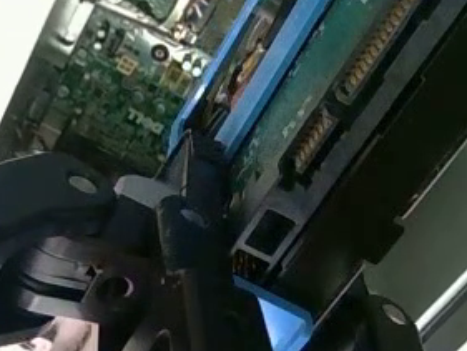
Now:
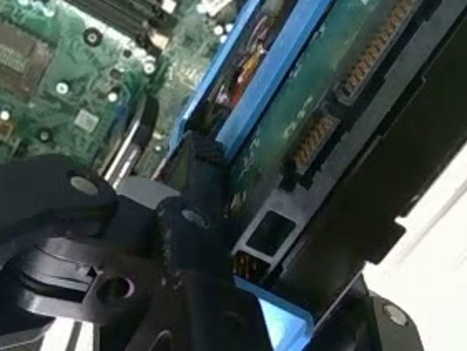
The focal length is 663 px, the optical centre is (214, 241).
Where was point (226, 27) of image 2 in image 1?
hidden
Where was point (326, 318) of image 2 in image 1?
moved
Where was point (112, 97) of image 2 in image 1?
hidden
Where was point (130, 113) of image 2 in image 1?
hidden
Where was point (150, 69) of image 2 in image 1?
hidden
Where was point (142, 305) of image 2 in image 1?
on the gripper
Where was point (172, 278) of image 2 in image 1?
on the gripper
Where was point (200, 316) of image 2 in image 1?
on the gripper
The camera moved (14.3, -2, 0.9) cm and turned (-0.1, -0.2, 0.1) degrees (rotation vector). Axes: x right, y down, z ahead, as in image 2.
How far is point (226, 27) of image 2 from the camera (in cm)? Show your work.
Same point in image 1: hidden, so can't triangulate
Depth by eye ≈ 38.6 cm
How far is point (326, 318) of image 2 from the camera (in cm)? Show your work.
Same point in image 1: it moved, so can't triangulate
Depth by eye ≈ 12.8 cm
